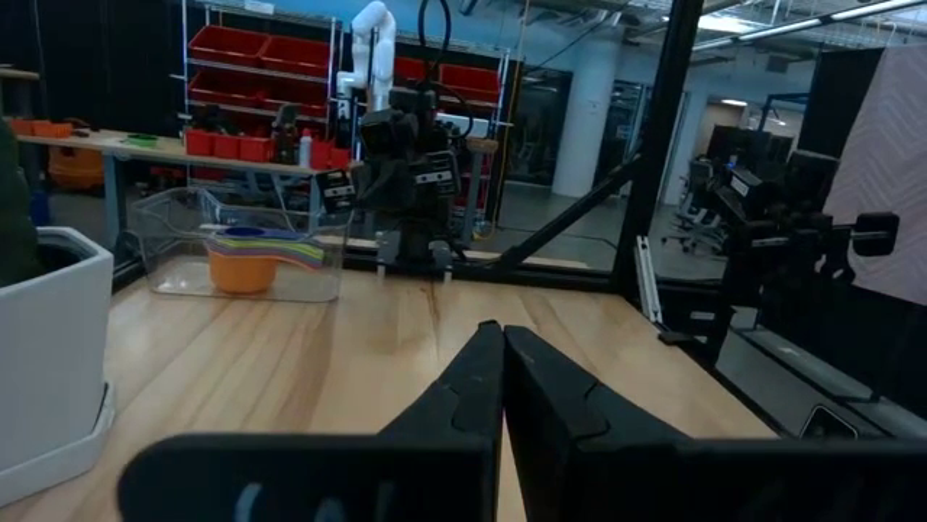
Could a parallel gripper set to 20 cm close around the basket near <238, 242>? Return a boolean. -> true
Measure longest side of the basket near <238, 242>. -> 24.8 cm
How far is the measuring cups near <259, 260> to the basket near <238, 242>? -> 3.3 cm
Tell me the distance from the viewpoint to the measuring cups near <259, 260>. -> 59.7 cm
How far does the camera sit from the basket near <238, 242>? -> 58.3 cm
